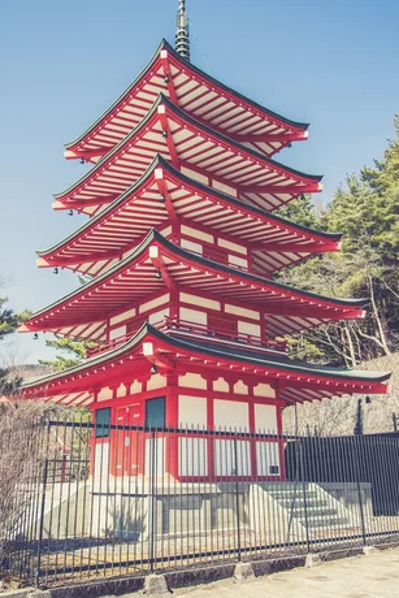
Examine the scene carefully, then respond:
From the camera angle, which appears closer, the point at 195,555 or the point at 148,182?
the point at 195,555

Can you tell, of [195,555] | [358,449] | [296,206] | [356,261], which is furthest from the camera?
[296,206]

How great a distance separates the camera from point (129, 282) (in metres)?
15.7

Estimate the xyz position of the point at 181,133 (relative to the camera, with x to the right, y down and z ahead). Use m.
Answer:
(-0.62, -5.57, 16.43)

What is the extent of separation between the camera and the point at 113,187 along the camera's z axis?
63.0ft

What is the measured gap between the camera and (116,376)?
1644 cm

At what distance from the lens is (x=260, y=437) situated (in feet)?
36.7

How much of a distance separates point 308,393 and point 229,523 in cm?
786

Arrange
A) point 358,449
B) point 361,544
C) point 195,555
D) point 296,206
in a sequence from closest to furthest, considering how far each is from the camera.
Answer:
point 195,555 < point 361,544 < point 358,449 < point 296,206

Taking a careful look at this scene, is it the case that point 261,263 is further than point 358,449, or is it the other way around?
point 261,263

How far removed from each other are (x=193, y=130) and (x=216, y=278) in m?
4.93

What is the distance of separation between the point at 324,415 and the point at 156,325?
675 inches

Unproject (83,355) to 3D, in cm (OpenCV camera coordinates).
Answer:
(-783, 381, 3283)

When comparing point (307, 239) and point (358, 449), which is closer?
point (358, 449)

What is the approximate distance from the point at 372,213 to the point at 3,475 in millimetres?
36683

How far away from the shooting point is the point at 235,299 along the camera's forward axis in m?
17.3

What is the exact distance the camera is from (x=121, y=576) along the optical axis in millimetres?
7588

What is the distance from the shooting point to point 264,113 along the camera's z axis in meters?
18.9

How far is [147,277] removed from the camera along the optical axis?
50.4 feet

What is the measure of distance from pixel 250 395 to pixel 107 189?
31.9 feet

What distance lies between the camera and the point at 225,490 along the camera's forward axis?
1282 cm

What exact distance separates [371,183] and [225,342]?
34.7 metres

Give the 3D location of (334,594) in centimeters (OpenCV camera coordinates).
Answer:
(210, 460, 772)
